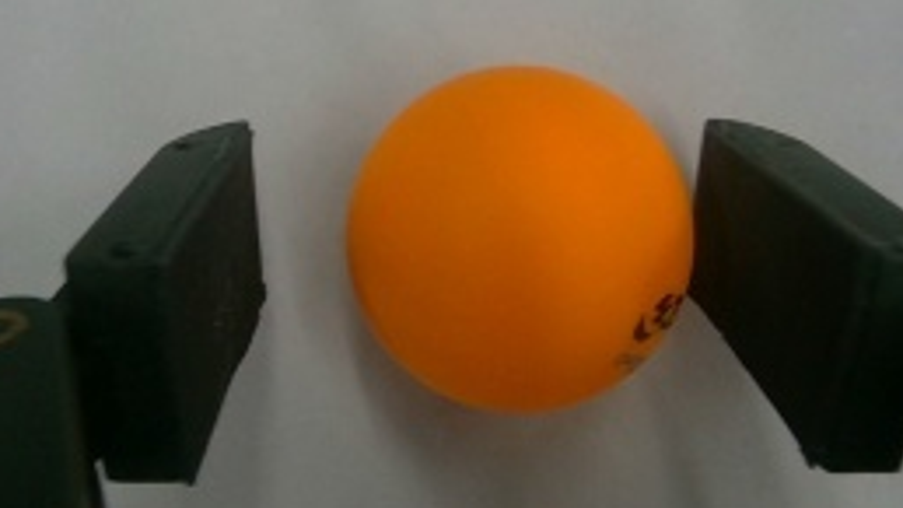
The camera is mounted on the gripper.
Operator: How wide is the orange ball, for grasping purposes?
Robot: About 0.037 m across.
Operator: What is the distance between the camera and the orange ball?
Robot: Close to 0.075 m.
